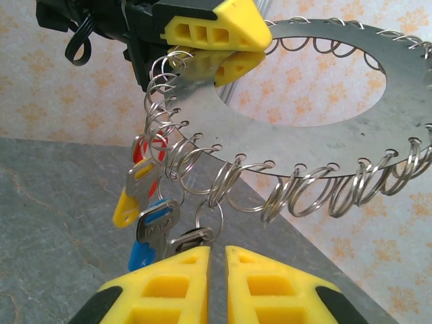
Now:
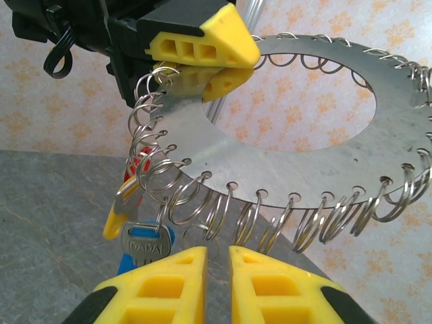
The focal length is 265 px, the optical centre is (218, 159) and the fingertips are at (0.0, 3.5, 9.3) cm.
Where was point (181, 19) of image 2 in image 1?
[194, 4]
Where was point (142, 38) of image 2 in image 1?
[158, 23]
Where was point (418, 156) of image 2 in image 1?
[426, 130]
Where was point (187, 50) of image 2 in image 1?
[201, 34]
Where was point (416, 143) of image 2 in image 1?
[425, 118]
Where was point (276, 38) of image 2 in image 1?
[288, 22]
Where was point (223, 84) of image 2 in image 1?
[235, 68]
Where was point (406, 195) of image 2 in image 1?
[409, 168]
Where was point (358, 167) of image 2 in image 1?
[365, 141]
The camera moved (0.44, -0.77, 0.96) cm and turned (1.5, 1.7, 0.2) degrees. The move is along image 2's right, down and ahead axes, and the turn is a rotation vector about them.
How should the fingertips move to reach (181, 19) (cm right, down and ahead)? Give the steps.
Match in image 1: (194, 4)
Lens distortion: small
Without the rotation = (194, 4) rotated by (-1.5, -1.7, -0.2) degrees = (186, 13)
Disparity in y = 13 - 19 = -6 px, too small to triangulate
Estimated depth ≈ 14.6 cm
Right of the camera = (x - centre x) × depth / focal length = (181 - 218) × 14.6 / 265 = -2.0 cm
Down from the camera = (y - centre y) × depth / focal length = (19 - 159) × 14.6 / 265 = -7.7 cm
Offset = (right, down, depth) - fingertips = (-2.0, -7.7, 14.6) - (0.0, 3.5, 9.3) = (-2.0, -11.2, 5.3) cm
Between the fingers? no
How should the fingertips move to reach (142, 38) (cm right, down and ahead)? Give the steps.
Match in image 1: (158, 23)
Lens distortion: small
Without the rotation = (158, 23) rotated by (-1.5, -1.7, -0.2) degrees = (150, 31)
Disparity in x = 150 - 142 = 8 px, too small to triangulate
Estimated depth ≈ 15.3 cm
Right of the camera = (x - centre x) × depth / focal length = (142 - 218) × 15.3 / 265 = -4.4 cm
Down from the camera = (y - centre y) × depth / focal length = (38 - 159) × 15.3 / 265 = -7.0 cm
Offset = (right, down, depth) - fingertips = (-4.4, -7.0, 15.3) - (0.0, 3.5, 9.3) = (-4.4, -10.5, 6.0) cm
Between the fingers? no
